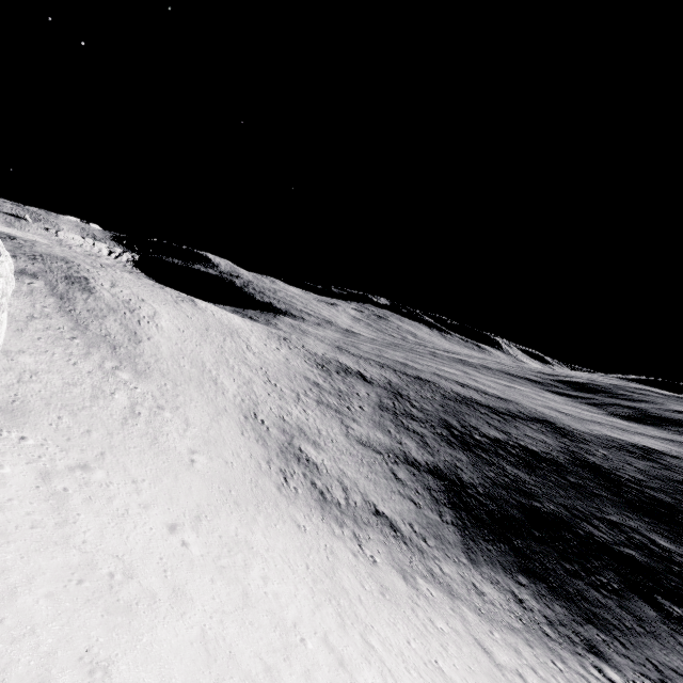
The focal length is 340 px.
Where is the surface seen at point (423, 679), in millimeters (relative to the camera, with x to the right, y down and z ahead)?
(3702, 15315, 15484)

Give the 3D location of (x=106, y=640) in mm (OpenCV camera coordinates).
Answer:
(-5852, 7444, 8492)

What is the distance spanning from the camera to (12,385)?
17.9 m

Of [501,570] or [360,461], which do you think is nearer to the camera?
[501,570]

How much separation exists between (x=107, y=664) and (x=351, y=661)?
394 inches

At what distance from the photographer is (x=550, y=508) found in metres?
41.7

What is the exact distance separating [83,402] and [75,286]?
20.0 meters

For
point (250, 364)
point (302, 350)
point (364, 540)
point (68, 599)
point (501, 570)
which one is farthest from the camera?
point (302, 350)

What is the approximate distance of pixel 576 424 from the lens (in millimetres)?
79875

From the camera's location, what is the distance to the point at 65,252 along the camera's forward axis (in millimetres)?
47219

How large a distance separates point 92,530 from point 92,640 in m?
4.84

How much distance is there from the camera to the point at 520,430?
6581 cm

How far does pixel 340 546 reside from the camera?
24.7 m

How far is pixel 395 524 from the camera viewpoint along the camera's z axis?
103 feet

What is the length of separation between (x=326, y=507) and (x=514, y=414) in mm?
61577

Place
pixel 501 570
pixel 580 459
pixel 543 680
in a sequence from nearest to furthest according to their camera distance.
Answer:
pixel 543 680
pixel 501 570
pixel 580 459

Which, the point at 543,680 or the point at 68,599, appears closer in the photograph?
the point at 68,599

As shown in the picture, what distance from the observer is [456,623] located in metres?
22.3

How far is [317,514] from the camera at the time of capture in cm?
2720

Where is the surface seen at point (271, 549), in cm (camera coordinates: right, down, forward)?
(-397, 1178, 1938)

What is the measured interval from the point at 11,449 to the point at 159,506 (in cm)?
640

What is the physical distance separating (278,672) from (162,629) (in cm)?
402

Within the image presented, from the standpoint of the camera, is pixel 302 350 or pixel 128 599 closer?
pixel 128 599
